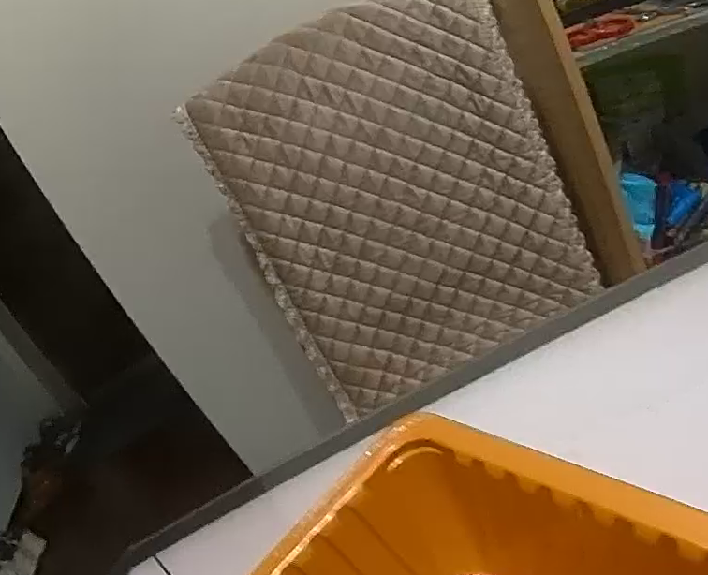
**Question:** How far do you reckon the spot at pixel 165,99 is from the spot at pixel 540,401? Give it in cm. Use a full sentence.
**Answer:** Taking depth into account, the spot at pixel 165,99 and the spot at pixel 540,401 are 93.7 centimeters apart.

**Question:** How far do you reckon the spot at pixel 7,474 is from the spot at pixel 397,544? Give it in cm. Use a full sentence.
**Answer:** Taking depth into account, the spot at pixel 7,474 and the spot at pixel 397,544 are 261.5 centimeters apart.

**Question:** How far do you reckon the spot at pixel 0,478 is from the spot at pixel 441,214? Give it in cm. Use a full sentence.
**Answer:** Taking depth into account, the spot at pixel 0,478 and the spot at pixel 441,214 are 217.8 centimeters apart.

